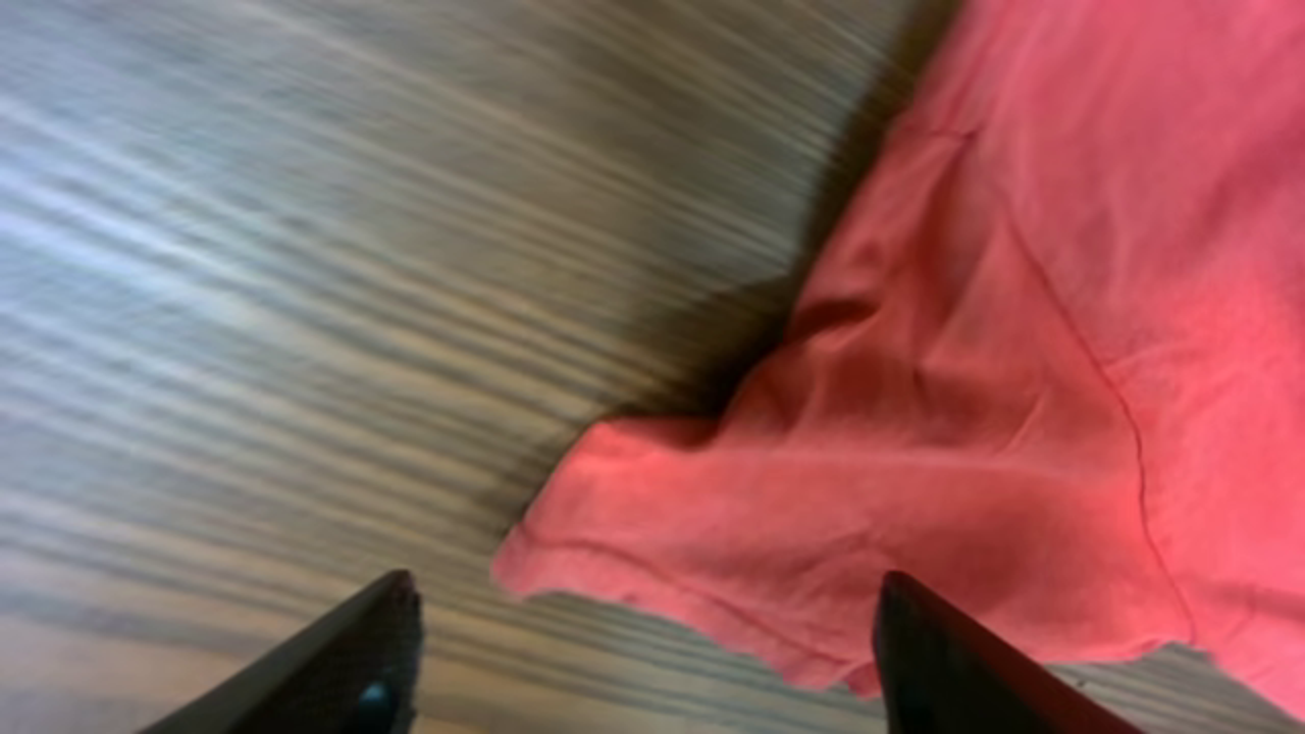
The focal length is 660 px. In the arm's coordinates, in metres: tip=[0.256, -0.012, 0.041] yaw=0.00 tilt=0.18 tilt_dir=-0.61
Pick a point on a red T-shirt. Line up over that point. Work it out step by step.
Red T-shirt: pixel (1012, 427)
Spot straight below the gripper: (612, 391)
Offset right in the image ≈ 0.093 m
Offset up in the image ≈ -0.014 m
Image right, in the arm's axes = (cos(yaw), sin(yaw)) = (cos(0.00), sin(0.00)) = (1.000, 0.000)
Image up, in the arm's axes = (-sin(yaw), cos(yaw)) = (0.000, 1.000)
Move = offset right * image right + offset up * image up = 0.093 * (1.000, 0.000) + (-0.014) * (0.000, 1.000) = (0.093, -0.014) m
New position = tip + move = (0.256, -0.012) + (0.093, -0.014) = (0.349, -0.026) m
Length of the move = sqrt(0.093^2 + (-0.014)^2) = 0.094 m
Lined up already (within 0.02 m)? 0.094 >= 0.02, so no
